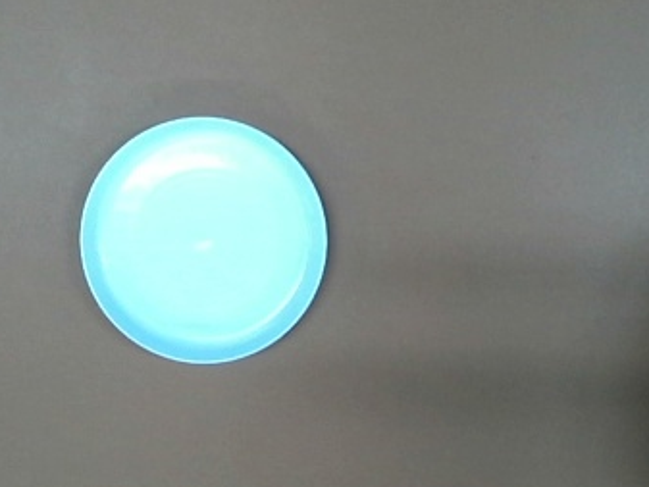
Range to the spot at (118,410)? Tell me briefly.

581 millimetres or so.

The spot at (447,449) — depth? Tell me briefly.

Maybe 596 millimetres.

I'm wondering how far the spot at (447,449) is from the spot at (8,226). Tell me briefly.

Estimated: 389 millimetres.

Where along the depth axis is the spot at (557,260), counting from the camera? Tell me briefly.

I'd estimate 592 millimetres.

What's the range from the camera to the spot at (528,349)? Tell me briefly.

About 595 millimetres from the camera.

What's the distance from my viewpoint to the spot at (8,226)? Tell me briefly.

I'd estimate 568 millimetres.

